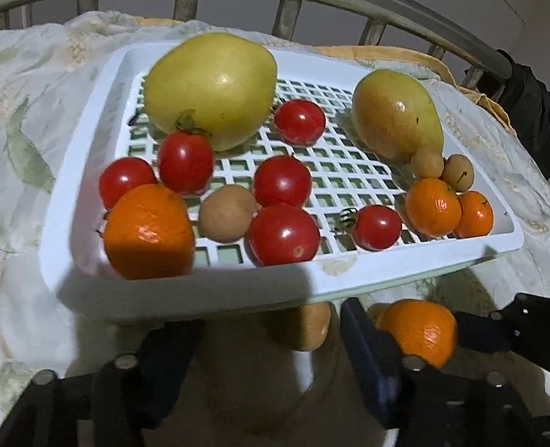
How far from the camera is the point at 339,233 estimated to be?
160mm

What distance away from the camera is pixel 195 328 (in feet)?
0.312

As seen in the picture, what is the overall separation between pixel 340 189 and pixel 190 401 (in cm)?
14.6

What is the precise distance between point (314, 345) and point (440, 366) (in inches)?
2.39

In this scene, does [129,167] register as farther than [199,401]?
Yes

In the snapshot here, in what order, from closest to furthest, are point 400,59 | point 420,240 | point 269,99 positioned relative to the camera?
point 269,99
point 420,240
point 400,59

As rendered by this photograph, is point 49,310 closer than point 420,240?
Yes

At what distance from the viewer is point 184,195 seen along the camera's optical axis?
14.0 centimetres

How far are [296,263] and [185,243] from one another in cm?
4.4

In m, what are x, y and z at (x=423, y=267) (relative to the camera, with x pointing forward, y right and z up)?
(0.125, 0.068, -0.020)

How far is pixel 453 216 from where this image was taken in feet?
0.527

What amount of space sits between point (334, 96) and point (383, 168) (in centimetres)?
10.7

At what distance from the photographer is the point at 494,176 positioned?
0.288 meters

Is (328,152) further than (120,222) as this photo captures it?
Yes

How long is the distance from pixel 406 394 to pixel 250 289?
0.061 metres

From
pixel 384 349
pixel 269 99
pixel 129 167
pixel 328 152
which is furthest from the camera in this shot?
pixel 328 152

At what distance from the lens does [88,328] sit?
101 mm

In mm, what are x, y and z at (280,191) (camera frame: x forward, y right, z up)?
(141, 3, 15)

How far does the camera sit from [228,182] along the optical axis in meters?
0.165

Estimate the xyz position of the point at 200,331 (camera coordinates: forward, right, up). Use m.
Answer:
(0.096, -0.026, -0.037)

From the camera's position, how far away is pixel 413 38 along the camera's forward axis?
1.334 feet

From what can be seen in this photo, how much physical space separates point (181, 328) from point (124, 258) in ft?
0.105

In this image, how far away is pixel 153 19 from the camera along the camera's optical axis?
0.300 m
